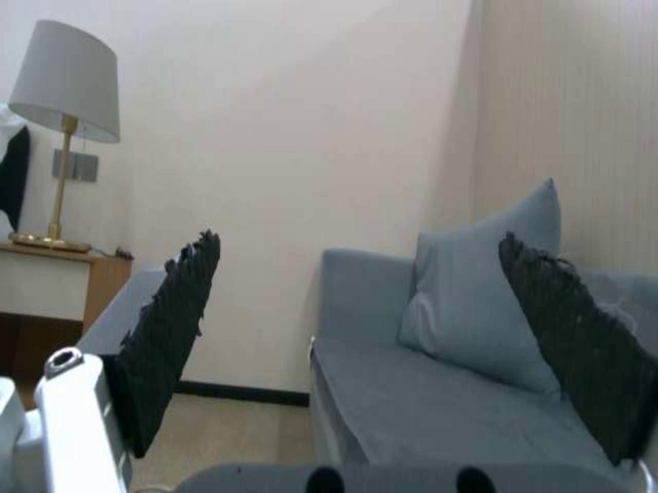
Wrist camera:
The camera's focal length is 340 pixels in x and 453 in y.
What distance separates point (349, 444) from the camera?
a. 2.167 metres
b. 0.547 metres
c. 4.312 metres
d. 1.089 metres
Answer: b. 0.547 metres
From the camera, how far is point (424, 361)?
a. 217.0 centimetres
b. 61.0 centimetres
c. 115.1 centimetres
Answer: c. 115.1 centimetres
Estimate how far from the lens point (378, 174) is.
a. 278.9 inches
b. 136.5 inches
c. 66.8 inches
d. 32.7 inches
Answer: c. 66.8 inches
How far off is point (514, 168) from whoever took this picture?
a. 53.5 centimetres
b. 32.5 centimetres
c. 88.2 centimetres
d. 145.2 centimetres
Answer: d. 145.2 centimetres
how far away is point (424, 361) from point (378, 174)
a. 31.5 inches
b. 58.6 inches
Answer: a. 31.5 inches
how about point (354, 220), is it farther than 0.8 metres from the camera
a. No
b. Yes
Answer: b. Yes
